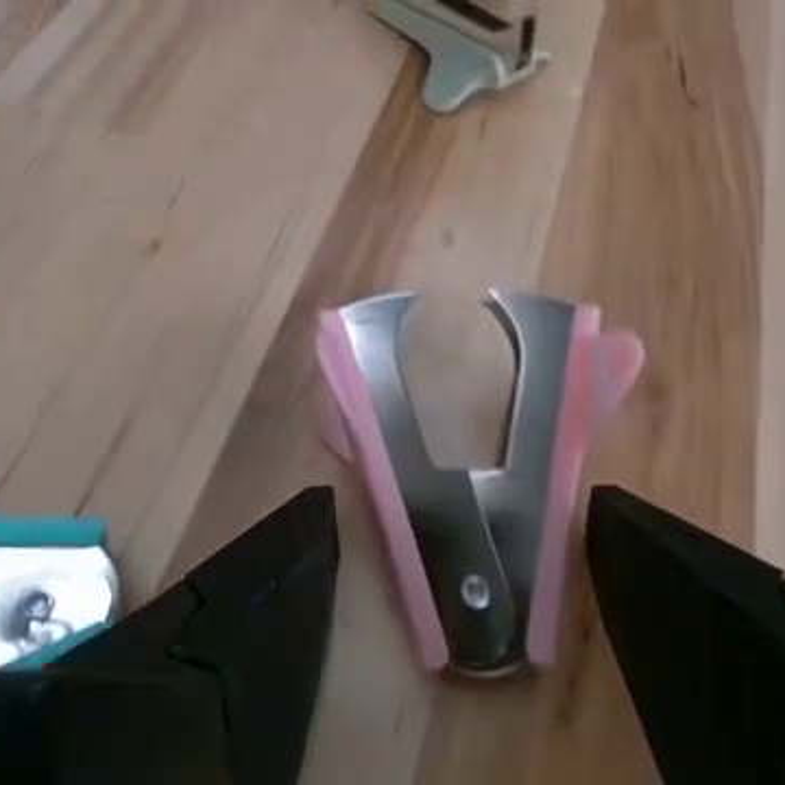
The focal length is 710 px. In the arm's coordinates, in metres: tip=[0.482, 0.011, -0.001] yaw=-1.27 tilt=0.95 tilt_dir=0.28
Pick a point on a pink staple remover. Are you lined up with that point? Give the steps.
Pink staple remover: pixel (474, 522)
Going straight down, the gripper lands at: (473, 512)
Gap right in the image ~ -0.001 m
Gap up in the image ~ -0.005 m
Image right, in the arm's axes = (cos(yaw), sin(yaw)) = (cos(-1.27), sin(-1.27)) = (0.296, -0.955)
Image up, in the arm's axes = (-sin(yaw), cos(yaw)) = (0.955, 0.296)
Move = gap right * image right + gap up * image up = -0.001 * (0.296, -0.955) + (-0.005) * (0.955, 0.296) = (-0.005, -0.001) m
New position = tip + move = (0.482, 0.011) + (-0.005, -0.001) = (0.477, 0.010) m
Distance to move = sqrt((-0.005)**2 + (-0.001)**2) = 0.005 m
Lined up (within 0.02 m)? 0.005 < 0.02, so yes
